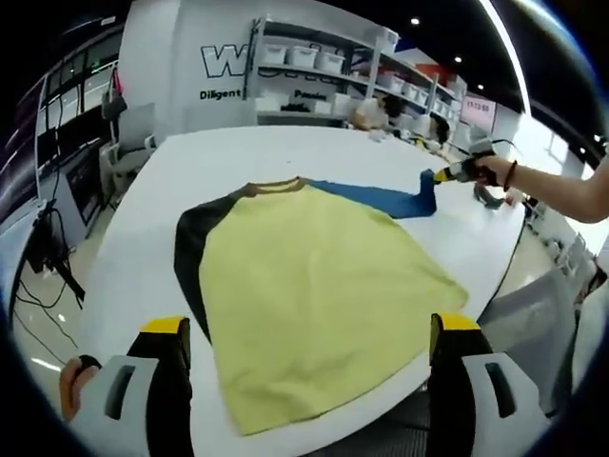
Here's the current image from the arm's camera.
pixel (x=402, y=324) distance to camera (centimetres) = 22
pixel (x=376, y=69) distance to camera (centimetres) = 197
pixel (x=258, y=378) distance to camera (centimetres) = 15
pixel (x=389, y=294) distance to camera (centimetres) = 25
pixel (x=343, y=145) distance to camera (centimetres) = 84
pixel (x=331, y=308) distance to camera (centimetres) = 23
